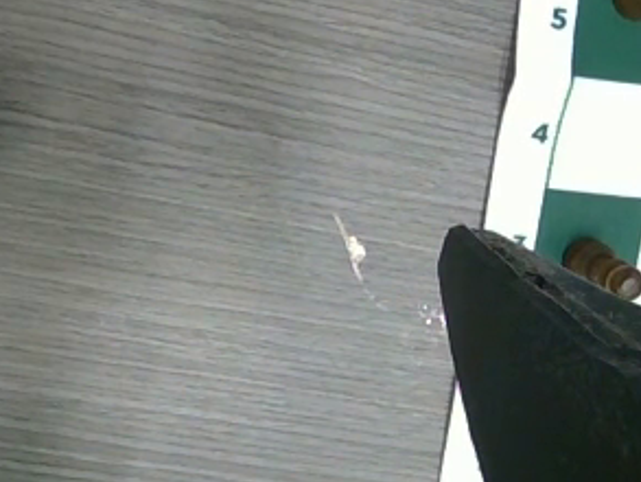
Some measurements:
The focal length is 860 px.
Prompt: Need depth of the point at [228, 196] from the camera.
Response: ~26.6 centimetres.

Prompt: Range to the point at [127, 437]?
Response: ~27.9 centimetres.

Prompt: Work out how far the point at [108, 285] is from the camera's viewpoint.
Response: ~26.5 centimetres.

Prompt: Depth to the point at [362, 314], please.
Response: ~28.5 centimetres.

